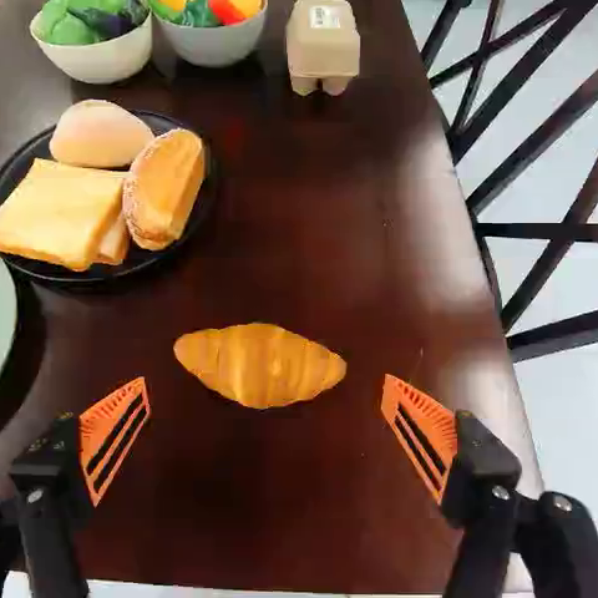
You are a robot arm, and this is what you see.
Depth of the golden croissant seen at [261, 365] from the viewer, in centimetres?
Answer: About 22.6 centimetres.
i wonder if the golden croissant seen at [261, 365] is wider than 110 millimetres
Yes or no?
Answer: No
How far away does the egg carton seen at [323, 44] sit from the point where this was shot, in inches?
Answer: I'd estimate 14.8 inches.
